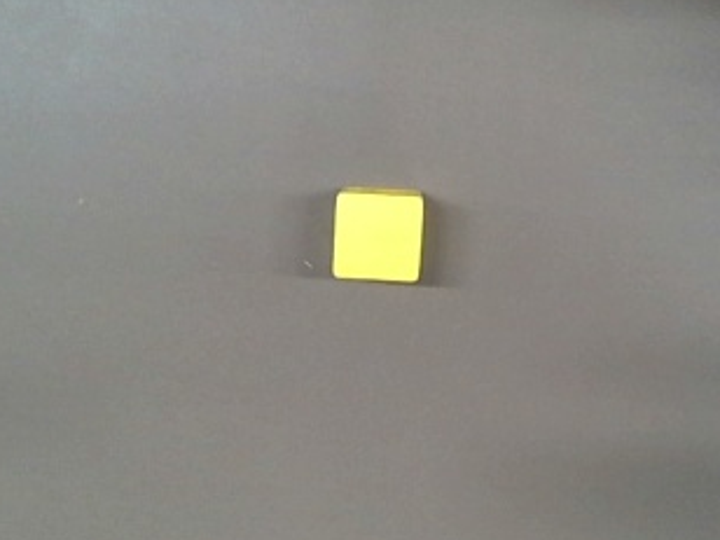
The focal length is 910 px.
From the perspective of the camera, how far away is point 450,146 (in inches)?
22.02

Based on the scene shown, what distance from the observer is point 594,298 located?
566mm

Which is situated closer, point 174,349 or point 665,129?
point 665,129

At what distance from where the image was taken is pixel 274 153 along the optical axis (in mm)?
569

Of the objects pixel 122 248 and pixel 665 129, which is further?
pixel 122 248

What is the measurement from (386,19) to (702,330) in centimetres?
27.7

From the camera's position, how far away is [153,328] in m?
0.593

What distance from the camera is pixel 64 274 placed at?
592mm

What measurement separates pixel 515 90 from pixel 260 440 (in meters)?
0.278

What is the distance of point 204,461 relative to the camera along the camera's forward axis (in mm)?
604

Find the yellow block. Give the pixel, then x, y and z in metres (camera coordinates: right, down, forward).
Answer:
(382, 237), at (0.013, -0.019, 0.512)

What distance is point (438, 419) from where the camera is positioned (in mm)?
587

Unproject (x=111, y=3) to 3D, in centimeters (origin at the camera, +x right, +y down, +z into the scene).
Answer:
(-15.4, -16.6, 56.3)

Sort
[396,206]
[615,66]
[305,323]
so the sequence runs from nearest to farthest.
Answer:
[396,206] → [615,66] → [305,323]

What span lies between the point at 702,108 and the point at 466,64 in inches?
5.78

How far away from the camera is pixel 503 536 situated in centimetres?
59.5

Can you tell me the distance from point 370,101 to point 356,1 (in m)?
0.061

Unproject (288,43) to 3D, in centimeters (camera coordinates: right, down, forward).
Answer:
(-4.4, -14.0, 55.8)
